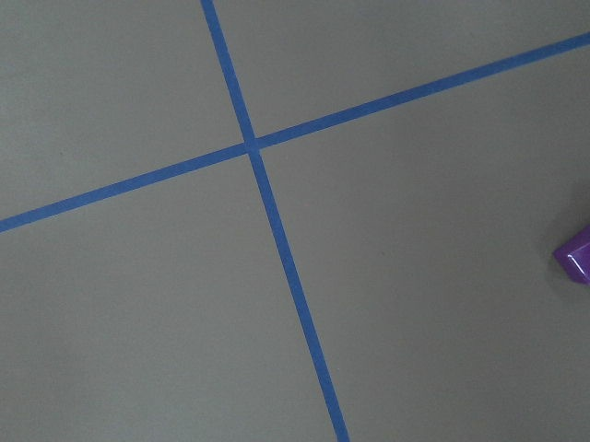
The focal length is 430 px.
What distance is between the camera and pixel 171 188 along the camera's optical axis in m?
0.367

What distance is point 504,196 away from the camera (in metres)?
0.360

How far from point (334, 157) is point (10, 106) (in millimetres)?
284

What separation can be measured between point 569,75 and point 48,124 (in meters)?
0.446

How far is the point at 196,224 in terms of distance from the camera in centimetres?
36.6

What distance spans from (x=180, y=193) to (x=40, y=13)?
201 millimetres

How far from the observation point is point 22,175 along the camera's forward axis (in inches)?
14.58

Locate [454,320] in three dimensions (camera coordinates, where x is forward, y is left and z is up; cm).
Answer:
(36.0, -13.4, -8.2)

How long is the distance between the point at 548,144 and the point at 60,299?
43.5 cm

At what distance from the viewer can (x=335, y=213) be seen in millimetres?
363

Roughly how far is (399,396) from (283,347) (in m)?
0.106

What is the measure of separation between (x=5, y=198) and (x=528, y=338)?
0.463 metres

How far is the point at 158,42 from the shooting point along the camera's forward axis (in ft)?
1.208

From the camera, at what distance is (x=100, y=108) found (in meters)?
0.369

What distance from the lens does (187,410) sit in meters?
0.366

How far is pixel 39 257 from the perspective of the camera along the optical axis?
370 millimetres

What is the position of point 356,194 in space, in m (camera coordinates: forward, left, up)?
(0.363, -0.051, 0.024)

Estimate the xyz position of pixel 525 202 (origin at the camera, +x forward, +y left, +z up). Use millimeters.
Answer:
(360, -193, 18)
